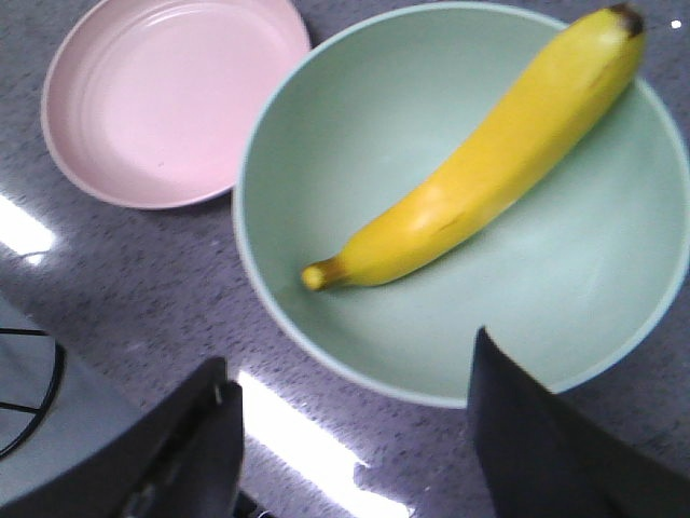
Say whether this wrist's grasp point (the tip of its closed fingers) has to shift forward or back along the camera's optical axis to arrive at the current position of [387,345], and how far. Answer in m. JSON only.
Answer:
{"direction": "forward", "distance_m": 0.156}

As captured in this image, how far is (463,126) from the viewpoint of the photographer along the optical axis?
31.8cm

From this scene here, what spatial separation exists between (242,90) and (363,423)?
243 mm

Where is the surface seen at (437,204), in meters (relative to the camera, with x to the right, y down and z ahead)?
(0.050, -0.022, 0.277)

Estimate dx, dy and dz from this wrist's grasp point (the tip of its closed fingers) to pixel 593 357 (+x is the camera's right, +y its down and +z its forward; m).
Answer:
(0.094, 0.011, 0.090)

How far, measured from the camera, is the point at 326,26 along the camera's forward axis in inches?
15.52

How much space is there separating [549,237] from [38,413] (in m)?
1.299

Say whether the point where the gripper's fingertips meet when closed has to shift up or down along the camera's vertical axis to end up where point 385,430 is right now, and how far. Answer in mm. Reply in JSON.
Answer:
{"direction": "down", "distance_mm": 70}

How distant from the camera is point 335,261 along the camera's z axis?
0.933ft

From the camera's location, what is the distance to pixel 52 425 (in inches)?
48.52

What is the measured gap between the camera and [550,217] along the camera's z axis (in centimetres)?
30.0

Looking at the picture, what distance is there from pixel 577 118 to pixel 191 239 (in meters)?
0.242

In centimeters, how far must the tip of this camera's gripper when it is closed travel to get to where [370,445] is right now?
19.5

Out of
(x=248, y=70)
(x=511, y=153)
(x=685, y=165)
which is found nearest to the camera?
(x=685, y=165)

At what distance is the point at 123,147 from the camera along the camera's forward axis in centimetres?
38.2

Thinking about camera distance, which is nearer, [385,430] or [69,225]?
[385,430]

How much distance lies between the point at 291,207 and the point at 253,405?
4.73 inches

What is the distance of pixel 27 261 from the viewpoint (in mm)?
371

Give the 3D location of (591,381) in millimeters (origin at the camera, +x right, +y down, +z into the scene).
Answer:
(134, 72, 286)

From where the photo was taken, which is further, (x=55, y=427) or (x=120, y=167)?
(x=55, y=427)

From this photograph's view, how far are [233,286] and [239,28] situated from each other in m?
0.196

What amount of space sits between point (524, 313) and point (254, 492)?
177 mm

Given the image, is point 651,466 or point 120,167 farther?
point 120,167

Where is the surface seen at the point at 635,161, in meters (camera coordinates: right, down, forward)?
(0.137, -0.040, 0.250)

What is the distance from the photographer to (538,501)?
0.080m

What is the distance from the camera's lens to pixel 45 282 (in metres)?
0.363

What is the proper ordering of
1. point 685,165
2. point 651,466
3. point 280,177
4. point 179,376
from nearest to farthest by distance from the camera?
1. point 651,466
2. point 685,165
3. point 280,177
4. point 179,376
